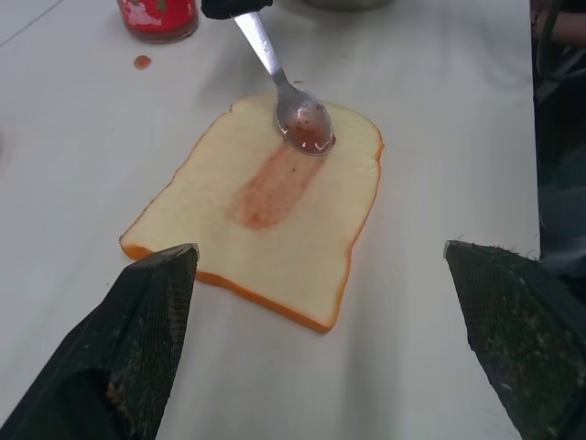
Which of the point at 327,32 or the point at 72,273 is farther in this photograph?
the point at 327,32

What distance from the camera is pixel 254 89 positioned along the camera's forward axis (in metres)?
0.250

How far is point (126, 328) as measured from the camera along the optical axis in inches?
2.43

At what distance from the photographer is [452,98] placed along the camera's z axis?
254mm

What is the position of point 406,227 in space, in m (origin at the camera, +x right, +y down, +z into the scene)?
(0.061, 0.002, 0.194)

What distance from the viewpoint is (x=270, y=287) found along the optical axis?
165mm

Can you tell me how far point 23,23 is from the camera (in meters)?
0.288

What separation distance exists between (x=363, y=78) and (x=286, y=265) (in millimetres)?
164

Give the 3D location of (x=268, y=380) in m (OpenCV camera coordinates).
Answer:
(-0.010, 0.065, 0.151)

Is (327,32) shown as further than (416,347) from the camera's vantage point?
Yes

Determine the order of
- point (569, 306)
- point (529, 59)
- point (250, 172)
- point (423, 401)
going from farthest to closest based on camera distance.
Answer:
point (529, 59) > point (250, 172) > point (423, 401) > point (569, 306)

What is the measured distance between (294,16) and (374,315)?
0.849 ft

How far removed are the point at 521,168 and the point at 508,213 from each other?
0.039 metres

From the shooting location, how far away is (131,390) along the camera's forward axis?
0.062m

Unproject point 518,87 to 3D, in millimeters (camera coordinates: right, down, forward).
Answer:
(167, -101, 264)

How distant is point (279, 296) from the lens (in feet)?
0.532

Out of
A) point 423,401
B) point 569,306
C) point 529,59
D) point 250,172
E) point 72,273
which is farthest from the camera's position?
point 529,59

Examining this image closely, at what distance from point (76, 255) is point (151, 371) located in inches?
5.38

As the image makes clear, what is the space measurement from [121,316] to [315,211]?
13.4cm

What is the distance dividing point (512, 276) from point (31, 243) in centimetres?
20.7

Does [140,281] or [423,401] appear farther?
[423,401]

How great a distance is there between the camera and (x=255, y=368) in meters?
0.153

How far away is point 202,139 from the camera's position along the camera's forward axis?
0.217 m
